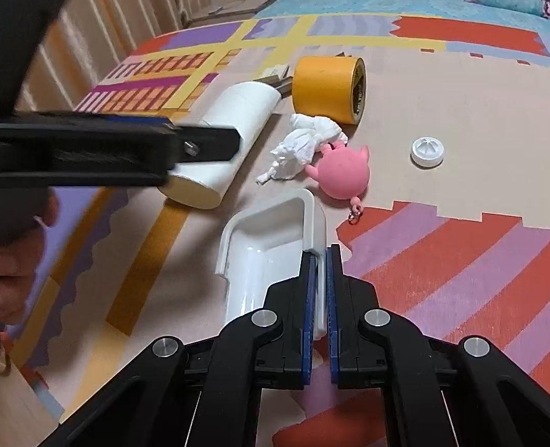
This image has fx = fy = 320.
Q: Guess how far the point at 148,54 is from the lens.
A: 420 millimetres B: 743 millimetres
A: A
Q: Depth-wise, which is further back, the point at 354,320 or the point at 173,28?
A: the point at 354,320 B: the point at 173,28
A: B
Q: What distance separates the point at 498,370 from the camera?
A: 53 millimetres B: 103 millimetres
A: A
Q: quick q: the point at 424,194 farther from cam than the point at 432,38?
A: Yes B: No
A: B
